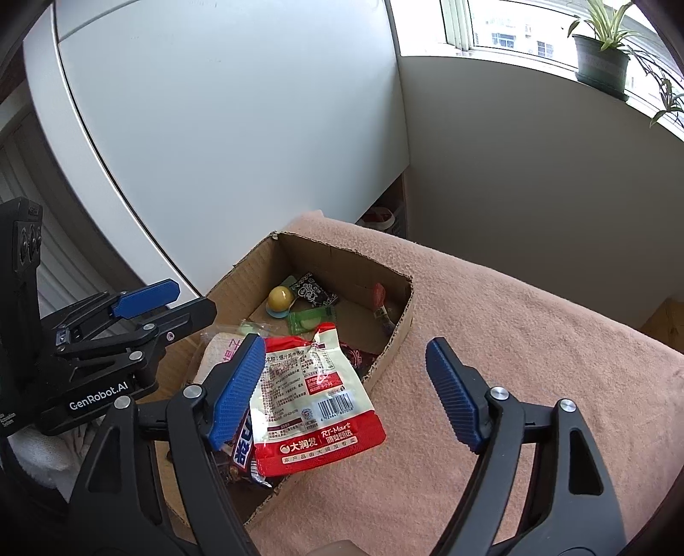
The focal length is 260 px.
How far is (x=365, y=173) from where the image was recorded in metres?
0.532

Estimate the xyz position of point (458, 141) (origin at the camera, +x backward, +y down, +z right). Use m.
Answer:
(-0.548, -0.315, 0.282)

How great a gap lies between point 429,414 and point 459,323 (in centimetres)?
8.8

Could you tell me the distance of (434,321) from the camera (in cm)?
23.4

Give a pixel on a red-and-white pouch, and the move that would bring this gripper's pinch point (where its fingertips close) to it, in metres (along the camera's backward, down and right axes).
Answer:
[308, 394], offset (-0.014, 0.037, -0.022)

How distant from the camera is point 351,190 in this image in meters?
0.512

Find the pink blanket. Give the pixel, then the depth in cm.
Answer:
(513, 342), 19.7 cm

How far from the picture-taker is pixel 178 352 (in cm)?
21.3

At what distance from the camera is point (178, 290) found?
7.13 inches

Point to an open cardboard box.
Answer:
[342,252]

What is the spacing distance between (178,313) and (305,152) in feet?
1.078

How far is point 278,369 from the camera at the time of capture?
0.541 feet

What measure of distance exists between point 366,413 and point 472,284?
0.588 ft

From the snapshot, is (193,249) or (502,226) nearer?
(193,249)

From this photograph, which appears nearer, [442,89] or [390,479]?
[390,479]

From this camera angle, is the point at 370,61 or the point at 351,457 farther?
the point at 370,61

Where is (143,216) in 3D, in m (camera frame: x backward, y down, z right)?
(-0.215, -0.057, -0.211)

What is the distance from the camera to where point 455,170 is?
23.94 inches

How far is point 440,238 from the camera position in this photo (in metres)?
0.806

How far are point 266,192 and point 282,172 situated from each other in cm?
4.0
